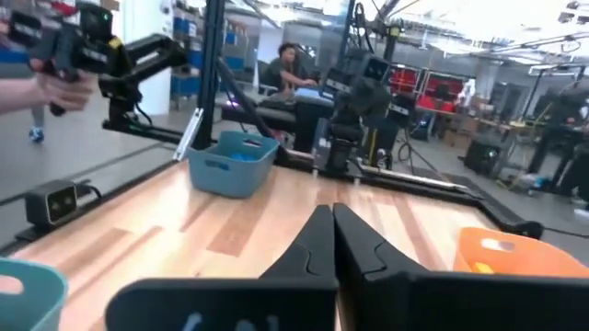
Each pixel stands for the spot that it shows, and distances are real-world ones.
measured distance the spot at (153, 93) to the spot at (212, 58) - 395.3 centimetres
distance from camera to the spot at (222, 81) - 73.9 centimetres
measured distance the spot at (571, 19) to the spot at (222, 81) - 543.6 centimetres
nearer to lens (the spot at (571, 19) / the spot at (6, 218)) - the spot at (6, 218)
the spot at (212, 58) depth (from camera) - 71.3 centimetres
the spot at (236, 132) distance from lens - 70.4 centimetres
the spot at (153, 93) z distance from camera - 413.8 centimetres
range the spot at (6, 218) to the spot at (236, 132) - 182.1 centimetres
